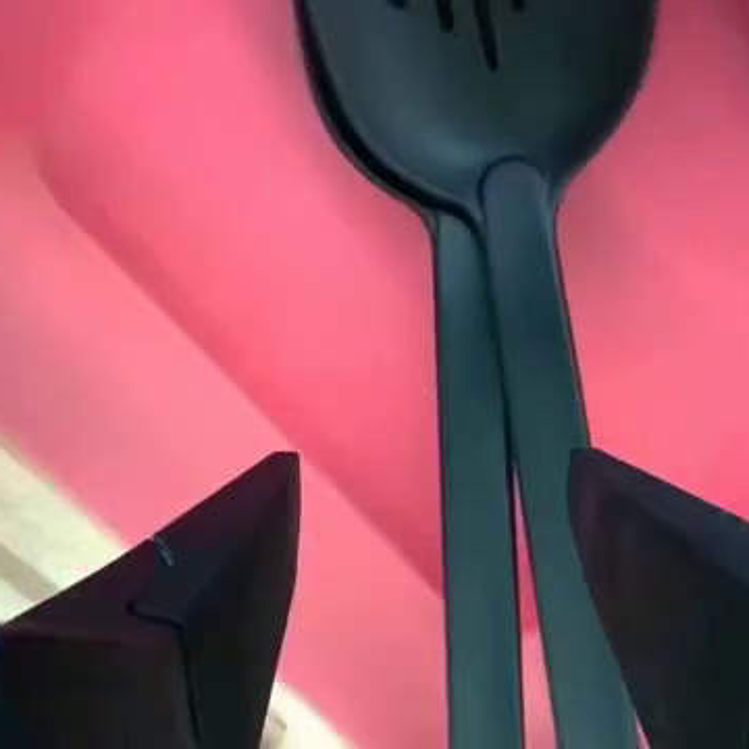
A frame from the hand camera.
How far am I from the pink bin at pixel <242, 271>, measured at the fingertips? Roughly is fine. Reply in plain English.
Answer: 12 cm, roughly.
